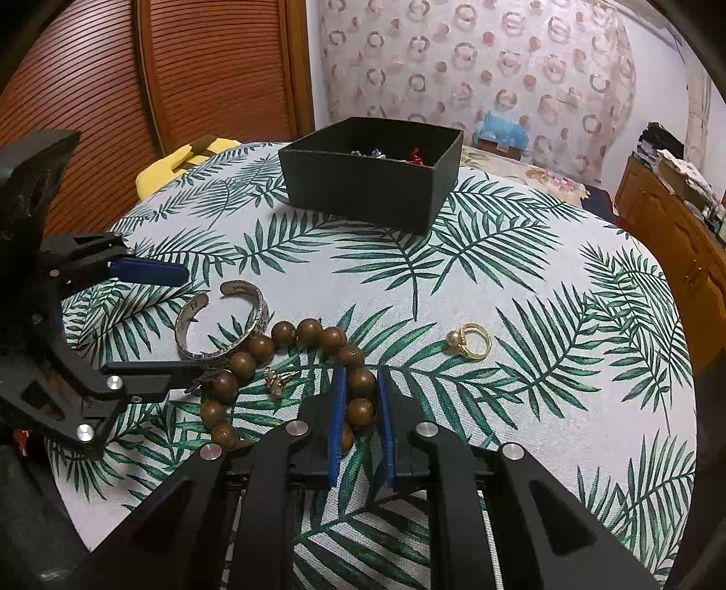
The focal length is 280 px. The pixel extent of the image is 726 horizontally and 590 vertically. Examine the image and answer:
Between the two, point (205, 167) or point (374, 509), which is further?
point (205, 167)

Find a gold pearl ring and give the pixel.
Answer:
[472, 341]

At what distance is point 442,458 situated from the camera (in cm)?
6.6

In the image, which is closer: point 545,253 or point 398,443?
point 398,443

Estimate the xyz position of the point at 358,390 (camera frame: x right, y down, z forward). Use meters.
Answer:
(-0.002, 0.037, 0.119)

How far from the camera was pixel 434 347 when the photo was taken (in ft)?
0.462

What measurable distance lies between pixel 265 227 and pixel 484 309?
0.180m

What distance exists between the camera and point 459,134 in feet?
0.739

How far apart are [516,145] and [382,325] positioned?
1.948m

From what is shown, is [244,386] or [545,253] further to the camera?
[545,253]

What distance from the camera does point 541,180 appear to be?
93.3 cm

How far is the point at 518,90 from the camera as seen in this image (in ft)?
4.001

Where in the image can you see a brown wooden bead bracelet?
(291,363)

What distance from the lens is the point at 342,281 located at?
174 mm

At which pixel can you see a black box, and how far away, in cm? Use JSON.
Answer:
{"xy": [370, 170], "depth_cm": 17.7}

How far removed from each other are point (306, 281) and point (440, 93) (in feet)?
6.771

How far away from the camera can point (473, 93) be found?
54.82 inches

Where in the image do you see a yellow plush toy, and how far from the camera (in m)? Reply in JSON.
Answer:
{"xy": [182, 159], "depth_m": 0.555}

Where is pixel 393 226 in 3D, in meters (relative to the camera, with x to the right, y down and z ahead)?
(0.024, -0.060, 0.205)

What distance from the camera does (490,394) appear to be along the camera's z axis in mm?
121

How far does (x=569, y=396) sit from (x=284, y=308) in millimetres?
171
